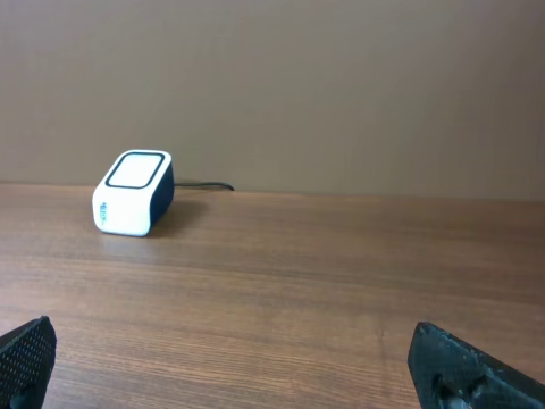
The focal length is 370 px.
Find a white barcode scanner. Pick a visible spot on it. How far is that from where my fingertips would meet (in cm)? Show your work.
Where the fingertips would meet: pixel (232, 338), depth: about 9.5 cm
White barcode scanner: pixel (134, 192), depth: about 49.9 cm
Ahead = object depth - fingertip depth = 49.9 - 9.5 = 40.4 cm
Right of the fingertips: about -13.3 cm
Down from the fingertips: about -4.9 cm
Straight-line distance = sqrt(ahead^2 + right^2 + down^2) = sqrt(40.4^2 + (-13.3)^2 + (-4.9)^2) = 42.8 cm
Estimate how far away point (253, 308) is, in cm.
37.4
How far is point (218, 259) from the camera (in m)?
0.455
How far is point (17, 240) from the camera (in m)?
0.520
